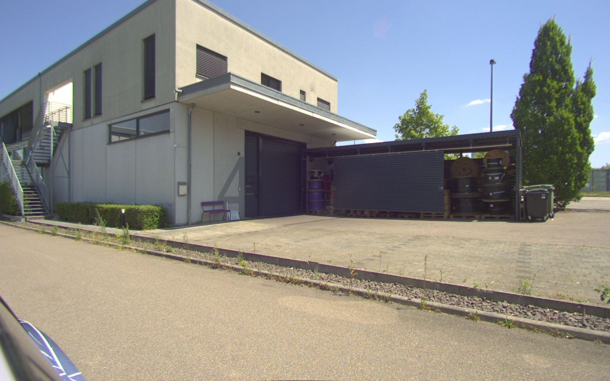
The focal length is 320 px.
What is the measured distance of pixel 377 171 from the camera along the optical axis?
1578 cm

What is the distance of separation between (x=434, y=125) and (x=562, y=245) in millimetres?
16763

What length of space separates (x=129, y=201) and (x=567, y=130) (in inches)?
800

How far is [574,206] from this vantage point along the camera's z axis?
58.3ft

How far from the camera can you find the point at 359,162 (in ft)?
53.8

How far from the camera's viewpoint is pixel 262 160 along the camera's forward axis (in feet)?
55.1

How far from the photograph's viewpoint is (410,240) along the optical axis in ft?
27.2

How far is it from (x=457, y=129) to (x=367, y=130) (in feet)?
23.4

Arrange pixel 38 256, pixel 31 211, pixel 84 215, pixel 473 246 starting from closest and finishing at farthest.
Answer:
pixel 473 246, pixel 38 256, pixel 84 215, pixel 31 211

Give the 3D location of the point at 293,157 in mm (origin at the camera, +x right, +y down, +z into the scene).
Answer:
(-422, -1828, 18848)

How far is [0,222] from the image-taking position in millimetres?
17183

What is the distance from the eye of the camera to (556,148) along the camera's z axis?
14832 mm

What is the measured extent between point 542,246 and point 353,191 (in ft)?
32.1

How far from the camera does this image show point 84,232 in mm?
11520

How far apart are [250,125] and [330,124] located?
4.02m

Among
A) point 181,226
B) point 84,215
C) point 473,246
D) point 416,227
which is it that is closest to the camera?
point 473,246

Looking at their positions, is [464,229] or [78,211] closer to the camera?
[464,229]

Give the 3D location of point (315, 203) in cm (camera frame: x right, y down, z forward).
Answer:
(93, 81, 1863)

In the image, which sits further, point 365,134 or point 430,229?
point 365,134

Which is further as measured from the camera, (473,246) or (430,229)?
(430,229)

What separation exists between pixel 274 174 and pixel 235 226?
5.88 m

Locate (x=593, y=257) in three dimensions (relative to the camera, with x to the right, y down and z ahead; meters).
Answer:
(5.60, 1.26, 6.06)

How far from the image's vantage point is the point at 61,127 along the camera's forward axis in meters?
17.8
